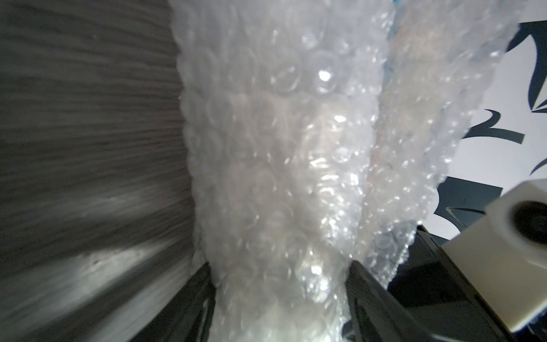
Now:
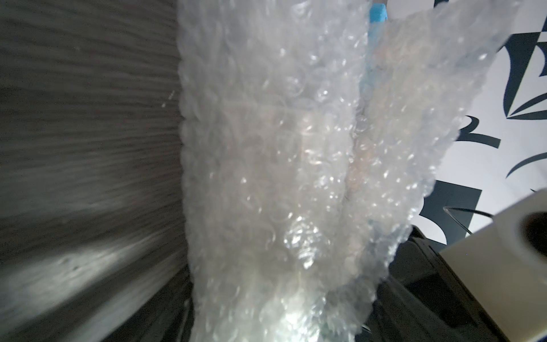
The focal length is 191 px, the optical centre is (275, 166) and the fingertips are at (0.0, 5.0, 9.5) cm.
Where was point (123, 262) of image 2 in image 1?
[142, 257]
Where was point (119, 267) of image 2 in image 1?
[138, 262]
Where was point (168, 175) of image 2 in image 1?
[184, 170]
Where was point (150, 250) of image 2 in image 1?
[168, 245]
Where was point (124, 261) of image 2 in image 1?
[143, 256]
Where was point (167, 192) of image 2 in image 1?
[183, 186]
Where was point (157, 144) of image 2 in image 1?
[174, 138]
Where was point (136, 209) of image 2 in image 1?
[153, 204]
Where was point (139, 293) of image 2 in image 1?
[162, 291]
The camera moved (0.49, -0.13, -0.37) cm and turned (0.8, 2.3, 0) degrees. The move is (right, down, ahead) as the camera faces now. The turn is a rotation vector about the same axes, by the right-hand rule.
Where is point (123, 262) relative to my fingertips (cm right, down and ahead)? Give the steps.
Match in image 1: (142, 257)
Lens distortion: small
Corrected for the turn = (142, 257) rotated by (-0.8, -2.3, 0) degrees = (129, 263)
Shift in x = 129 − 123 = 6 px, too small to triangulate
Depth by eye ≈ 8.2 cm
Right of the camera ≈ -6.6 cm
Down from the camera ≈ 3.9 cm
Offset = (right, down, depth) − fingertips = (-6.6, 3.9, 8.2) − (0.0, 5.0, 9.5) = (-6.6, -1.1, -1.3) cm
Between the fingers? no
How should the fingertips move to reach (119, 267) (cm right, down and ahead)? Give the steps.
Match in image 1: (138, 262)
Lens distortion: small
Corrected for the turn = (138, 262) rotated by (-0.8, -2.3, 0) degrees = (125, 268)
Shift in x = 125 − 119 = 6 px, too small to triangulate
Depth by eye ≈ 8.1 cm
Right of the camera ≈ -6.7 cm
Down from the camera ≈ 4.0 cm
Offset = (right, down, depth) − fingertips = (-6.7, 4.0, 8.1) − (0.0, 5.0, 9.5) = (-6.7, -1.0, -1.4) cm
Between the fingers? no
